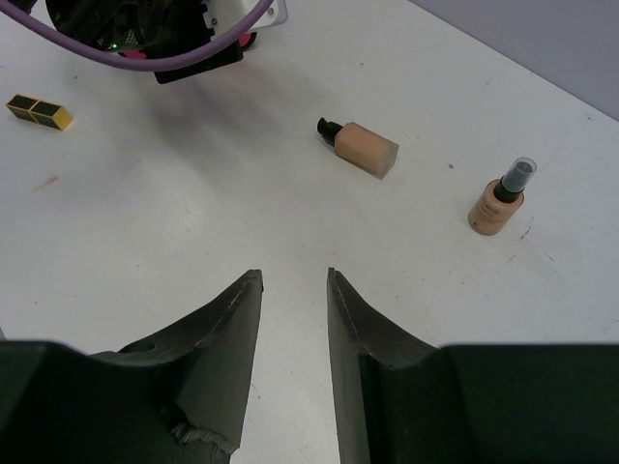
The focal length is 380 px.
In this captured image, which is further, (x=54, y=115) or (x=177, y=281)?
(x=54, y=115)

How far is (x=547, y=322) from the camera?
1.165ft

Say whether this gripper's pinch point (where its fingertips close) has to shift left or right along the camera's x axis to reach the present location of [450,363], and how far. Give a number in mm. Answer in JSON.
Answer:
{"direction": "right", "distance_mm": 19}

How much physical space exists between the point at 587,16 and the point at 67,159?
646 millimetres

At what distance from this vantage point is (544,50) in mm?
496

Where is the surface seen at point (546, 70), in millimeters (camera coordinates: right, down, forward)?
(321, -227, 507)

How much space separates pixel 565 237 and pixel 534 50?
0.275 meters

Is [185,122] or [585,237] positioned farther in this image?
[185,122]

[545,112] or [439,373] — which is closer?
[439,373]

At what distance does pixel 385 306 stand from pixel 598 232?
0.249m

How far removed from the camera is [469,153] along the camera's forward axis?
45.6 cm

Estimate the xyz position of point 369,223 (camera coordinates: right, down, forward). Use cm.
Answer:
(6.5, -1.5, 41.1)

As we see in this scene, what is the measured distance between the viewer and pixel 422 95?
50.6 cm

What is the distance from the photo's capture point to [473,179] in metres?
0.438

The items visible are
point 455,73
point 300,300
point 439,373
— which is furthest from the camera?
point 455,73

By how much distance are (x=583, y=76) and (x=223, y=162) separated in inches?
18.43

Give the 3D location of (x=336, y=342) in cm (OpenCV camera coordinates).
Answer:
(0.7, 2.9, 10.6)

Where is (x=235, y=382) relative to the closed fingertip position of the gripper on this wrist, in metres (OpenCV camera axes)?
(-0.014, 0.022, -0.048)

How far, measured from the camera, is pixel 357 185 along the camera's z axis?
0.436 metres

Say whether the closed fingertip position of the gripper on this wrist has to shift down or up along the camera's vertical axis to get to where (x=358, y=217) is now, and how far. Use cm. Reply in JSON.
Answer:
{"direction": "up", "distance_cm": 3.8}

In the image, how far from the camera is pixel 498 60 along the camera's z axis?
536 millimetres

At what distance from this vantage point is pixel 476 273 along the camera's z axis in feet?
1.250

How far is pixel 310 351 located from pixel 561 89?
48.4 cm

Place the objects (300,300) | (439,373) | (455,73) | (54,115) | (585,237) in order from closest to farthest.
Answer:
(439,373) → (300,300) → (585,237) → (54,115) → (455,73)

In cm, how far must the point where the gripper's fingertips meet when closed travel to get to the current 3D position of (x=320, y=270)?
23.8

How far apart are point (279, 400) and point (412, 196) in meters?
0.256

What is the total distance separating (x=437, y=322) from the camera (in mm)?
357
